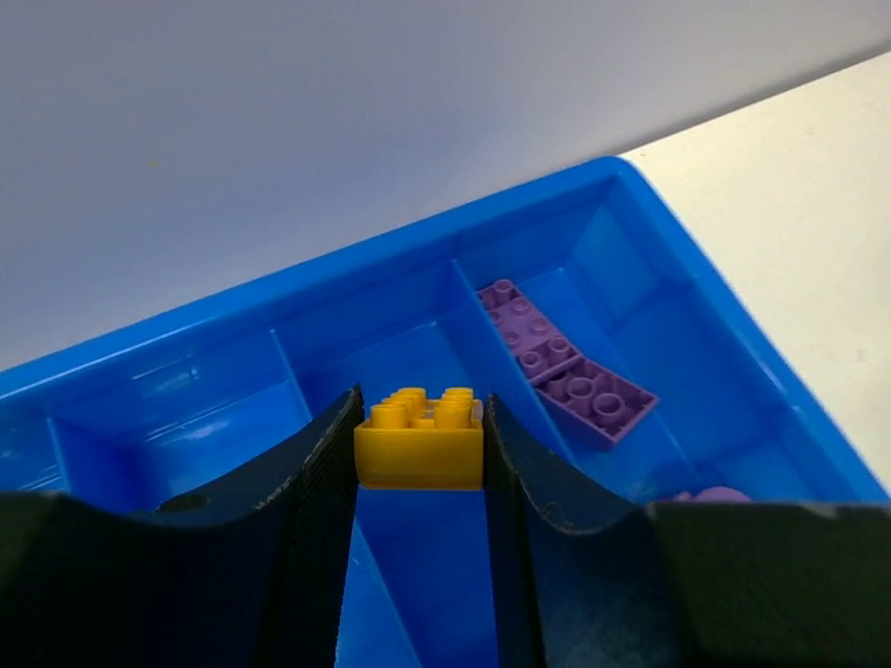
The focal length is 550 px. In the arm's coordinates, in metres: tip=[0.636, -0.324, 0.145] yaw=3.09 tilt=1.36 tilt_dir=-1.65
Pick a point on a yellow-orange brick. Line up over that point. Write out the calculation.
Yellow-orange brick: pixel (419, 439)
Where the gripper would land: (421, 402)
Error right in the image ≈ -0.001 m
Error up in the image ≈ -0.016 m
Image right, in the arm's axes = (cos(yaw), sin(yaw)) = (cos(3.09), sin(3.09)) = (-0.999, 0.052)
Image up, in the arm's axes = (-sin(yaw), cos(yaw)) = (-0.052, -0.999)
Move = error right × image right + error up × image up = -0.001 × (-0.999, 0.052) + (-0.016) × (-0.052, -0.999) = (0.002, 0.016) m
Target = tip + move = (0.636, -0.324) + (0.002, 0.016) = (0.638, -0.308) m
Distance to move = √(0.002² + 0.016²) = 0.016 m
Already lined up (within 0.02 m)? 0.016 < 0.02, so yes
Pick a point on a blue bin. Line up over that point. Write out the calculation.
Blue bin: pixel (350, 298)
Where the gripper would land: (421, 402)
Error right in the image ≈ -0.027 m
Error up in the image ≈ 0.064 m
Image right, in the arm's axes = (cos(yaw), sin(yaw)) = (cos(3.09), sin(3.09)) = (-0.999, 0.052)
Image up, in the arm's axes = (-sin(yaw), cos(yaw)) = (-0.052, -0.999)
Move = error right × image right + error up × image up = -0.027 × (-0.999, 0.052) + 0.064 × (-0.052, -0.999) = (0.024, -0.065) m
Target = tip + move = (0.636, -0.324) + (0.024, -0.065) = (0.660, -0.389) m
Distance to move = √(0.024² + (-0.065)²) = 0.069 m
Already lined up (within 0.02 m)? 0.069 ≥ 0.02, so no
